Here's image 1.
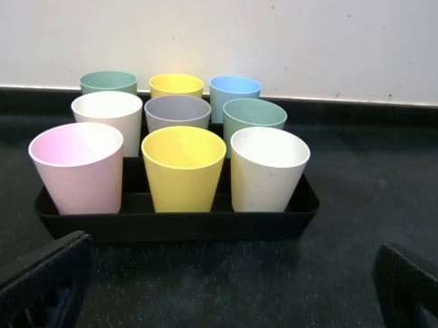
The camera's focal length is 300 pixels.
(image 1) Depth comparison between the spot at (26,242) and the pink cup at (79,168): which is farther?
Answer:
Looks like the spot at (26,242).
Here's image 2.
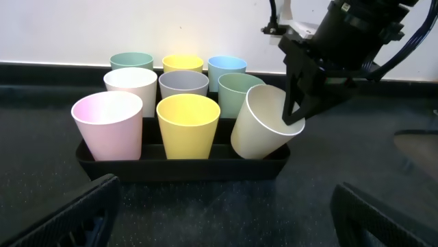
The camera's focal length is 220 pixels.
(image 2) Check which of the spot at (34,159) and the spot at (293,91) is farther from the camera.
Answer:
I'd go with the spot at (34,159).
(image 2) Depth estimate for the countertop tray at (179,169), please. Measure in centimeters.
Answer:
Approximately 26.8 centimetres.
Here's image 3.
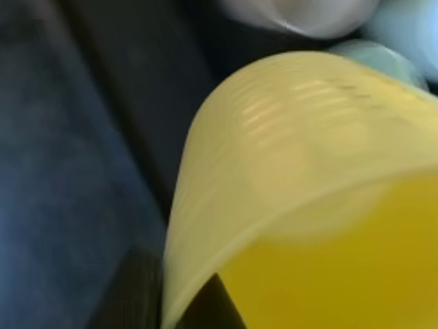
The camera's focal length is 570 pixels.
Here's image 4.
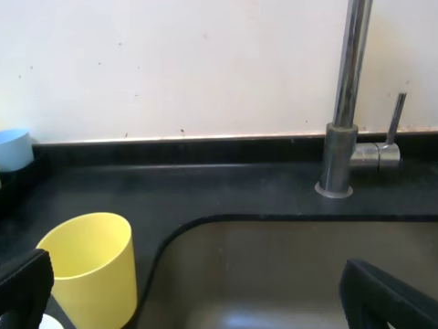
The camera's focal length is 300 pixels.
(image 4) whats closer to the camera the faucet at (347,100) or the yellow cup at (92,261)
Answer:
The yellow cup, by the look of it.
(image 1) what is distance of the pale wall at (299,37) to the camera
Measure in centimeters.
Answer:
Its depth is about 44.3 centimetres.
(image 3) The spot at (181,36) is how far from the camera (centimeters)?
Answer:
37.5 centimetres.
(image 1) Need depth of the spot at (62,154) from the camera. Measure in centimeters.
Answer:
Roughly 27.6 centimetres.
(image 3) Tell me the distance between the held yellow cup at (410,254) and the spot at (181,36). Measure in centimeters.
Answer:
My estimate is 27.0 centimetres.
